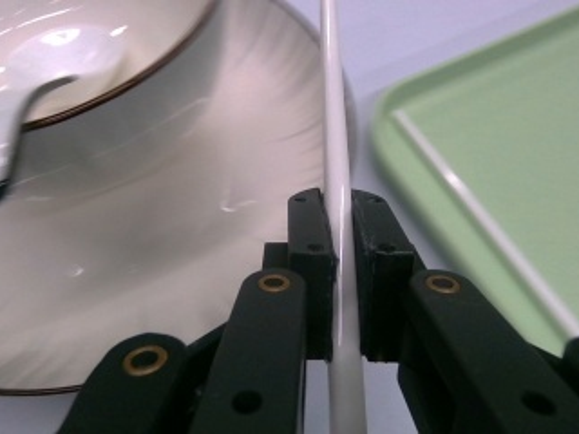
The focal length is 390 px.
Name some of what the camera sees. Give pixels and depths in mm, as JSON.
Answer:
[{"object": "plate", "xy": [136, 272], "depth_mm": 143}]

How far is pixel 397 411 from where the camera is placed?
0.133 metres

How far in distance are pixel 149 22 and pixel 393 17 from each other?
13.2cm

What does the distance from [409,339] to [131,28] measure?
165 mm

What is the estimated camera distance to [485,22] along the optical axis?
22.1cm

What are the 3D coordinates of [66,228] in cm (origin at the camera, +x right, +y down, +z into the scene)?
(-8.5, 0.4, 14.9)

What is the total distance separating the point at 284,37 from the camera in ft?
0.544

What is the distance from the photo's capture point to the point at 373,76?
19.6cm

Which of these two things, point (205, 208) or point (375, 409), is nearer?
point (375, 409)

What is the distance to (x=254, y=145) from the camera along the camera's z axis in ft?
0.546

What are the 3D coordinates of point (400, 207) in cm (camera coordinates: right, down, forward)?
(4.7, -0.4, 16.5)

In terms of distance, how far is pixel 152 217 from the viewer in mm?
153

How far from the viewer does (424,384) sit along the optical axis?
0.211 ft

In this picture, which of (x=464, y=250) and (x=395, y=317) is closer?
(x=395, y=317)

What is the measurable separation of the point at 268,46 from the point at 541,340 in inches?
6.25

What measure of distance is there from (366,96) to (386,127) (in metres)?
0.023

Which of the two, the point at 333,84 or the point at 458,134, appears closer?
the point at 333,84

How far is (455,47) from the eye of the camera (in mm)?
210
